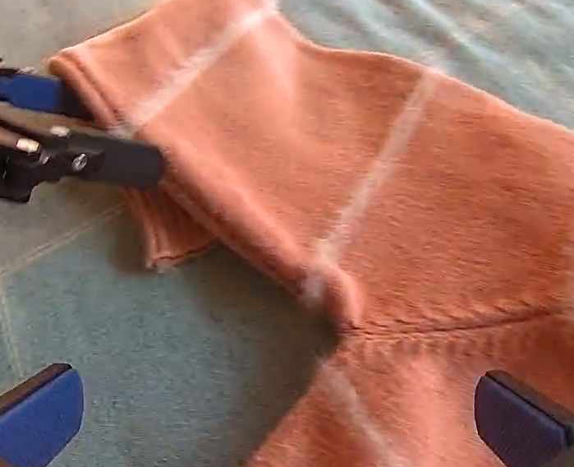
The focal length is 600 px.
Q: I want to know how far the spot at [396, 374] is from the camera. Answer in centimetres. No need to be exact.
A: Approx. 22 cm.
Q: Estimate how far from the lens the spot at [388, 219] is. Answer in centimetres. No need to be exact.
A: Approx. 25 cm.
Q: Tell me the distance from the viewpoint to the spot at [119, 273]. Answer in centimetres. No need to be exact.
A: Approx. 29 cm.
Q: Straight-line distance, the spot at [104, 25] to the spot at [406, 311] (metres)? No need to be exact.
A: Approx. 0.30 m.
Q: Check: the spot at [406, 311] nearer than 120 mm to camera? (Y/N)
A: N.
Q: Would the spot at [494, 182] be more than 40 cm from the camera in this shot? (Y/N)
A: N.
